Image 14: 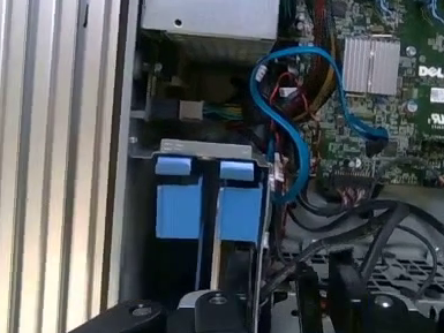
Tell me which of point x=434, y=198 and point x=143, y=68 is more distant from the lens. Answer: point x=434, y=198
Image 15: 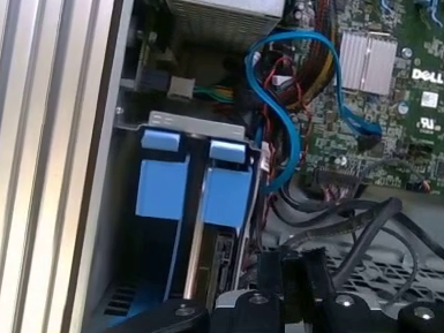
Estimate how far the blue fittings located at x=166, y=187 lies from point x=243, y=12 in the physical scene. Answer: 8.6 centimetres
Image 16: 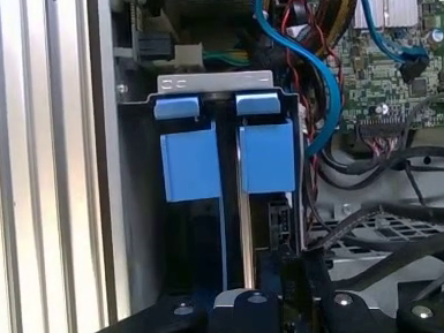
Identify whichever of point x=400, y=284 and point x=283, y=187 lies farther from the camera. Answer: point x=400, y=284
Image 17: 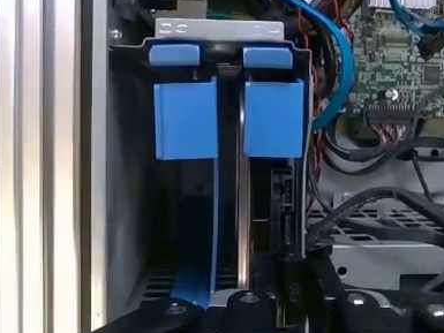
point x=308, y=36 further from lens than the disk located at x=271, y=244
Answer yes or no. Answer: yes
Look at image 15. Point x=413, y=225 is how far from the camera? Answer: 36.9 centimetres
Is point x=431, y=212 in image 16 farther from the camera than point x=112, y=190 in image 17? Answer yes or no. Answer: yes
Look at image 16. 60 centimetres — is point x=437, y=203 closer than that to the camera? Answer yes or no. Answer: yes
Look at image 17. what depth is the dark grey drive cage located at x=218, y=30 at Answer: 15.4 centimetres
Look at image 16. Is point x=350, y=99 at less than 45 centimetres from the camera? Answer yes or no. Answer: yes
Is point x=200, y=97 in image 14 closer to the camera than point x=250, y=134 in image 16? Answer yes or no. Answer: no
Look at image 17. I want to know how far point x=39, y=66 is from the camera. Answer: 30.3 centimetres
